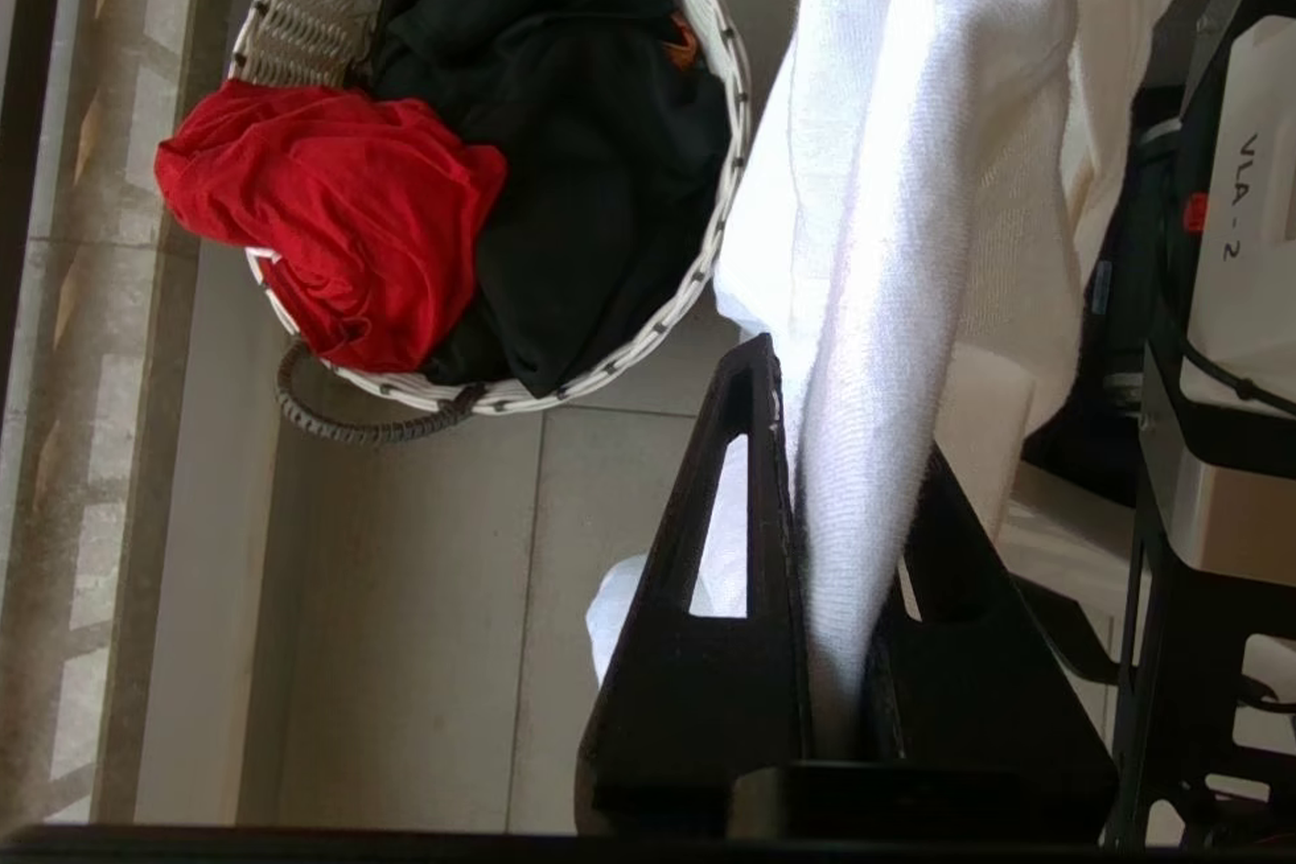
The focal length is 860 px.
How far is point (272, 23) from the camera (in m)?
0.620
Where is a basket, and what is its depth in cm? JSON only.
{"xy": [315, 4], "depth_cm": 63.7}
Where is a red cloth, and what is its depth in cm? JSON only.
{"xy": [340, 217], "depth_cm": 56.7}
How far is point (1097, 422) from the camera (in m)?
0.623
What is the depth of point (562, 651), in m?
0.931
